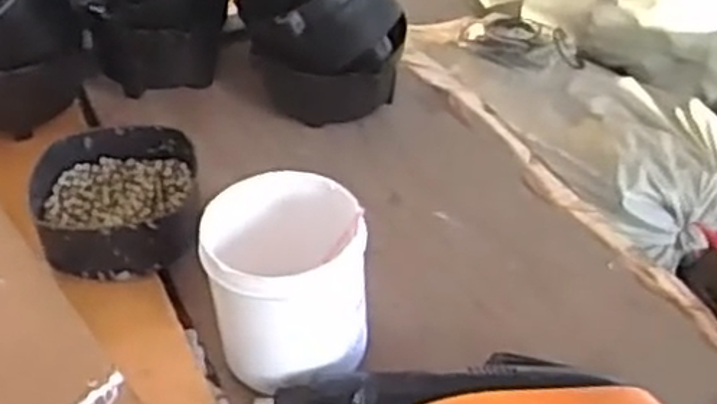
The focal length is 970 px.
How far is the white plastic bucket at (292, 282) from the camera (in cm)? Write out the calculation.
Edge pixels: (269, 171), (269, 394)
Physical span ≈ 13.5 cm
Apparent span = 394 - 171 = 223 px
Distance = focal length * physical span / apparent span = 970 * 13.5 / 223 = 58.7 cm
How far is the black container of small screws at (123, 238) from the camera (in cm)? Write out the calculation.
Edge pixels: (28, 201), (197, 201)
Physical span ≈ 12.4 cm
Apparent span = 197 - 28 = 169 px
Distance = focal length * physical span / apparent span = 970 * 12.4 / 169 = 71.2 cm
